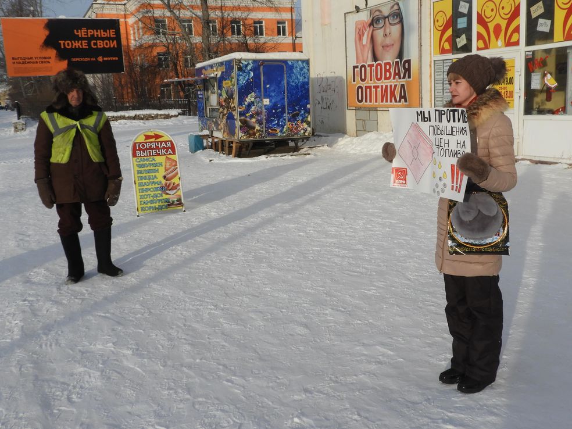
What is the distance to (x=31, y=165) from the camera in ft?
48.7

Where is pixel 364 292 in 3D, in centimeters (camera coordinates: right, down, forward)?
(62, 62, 458)

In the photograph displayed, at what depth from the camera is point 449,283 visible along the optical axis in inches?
119

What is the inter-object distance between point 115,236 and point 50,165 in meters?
2.02

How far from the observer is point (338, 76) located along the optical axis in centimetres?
1768

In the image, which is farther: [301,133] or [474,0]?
[301,133]

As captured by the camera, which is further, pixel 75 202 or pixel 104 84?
pixel 104 84

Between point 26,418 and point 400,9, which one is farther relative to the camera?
point 400,9

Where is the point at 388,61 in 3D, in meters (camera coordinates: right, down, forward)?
(2.70, -4.02, 15.14)

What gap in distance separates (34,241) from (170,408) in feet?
14.8

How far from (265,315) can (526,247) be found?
2852mm

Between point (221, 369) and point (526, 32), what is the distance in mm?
10019

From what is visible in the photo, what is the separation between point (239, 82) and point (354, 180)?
4966 mm

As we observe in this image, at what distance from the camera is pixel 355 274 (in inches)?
198

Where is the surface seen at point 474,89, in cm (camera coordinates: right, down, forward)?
(92, -61, 279)

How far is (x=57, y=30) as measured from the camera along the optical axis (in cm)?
2761

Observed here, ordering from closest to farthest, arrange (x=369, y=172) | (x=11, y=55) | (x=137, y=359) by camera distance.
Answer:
(x=137, y=359)
(x=369, y=172)
(x=11, y=55)

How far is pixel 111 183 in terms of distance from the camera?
17.0 feet

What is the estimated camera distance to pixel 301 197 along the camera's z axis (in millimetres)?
8851

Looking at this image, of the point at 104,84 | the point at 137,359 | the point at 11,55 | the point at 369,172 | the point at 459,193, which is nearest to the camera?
the point at 459,193

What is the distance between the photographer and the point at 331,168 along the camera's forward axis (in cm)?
1212

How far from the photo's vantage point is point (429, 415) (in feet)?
9.13

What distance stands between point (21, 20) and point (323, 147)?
18.4 metres
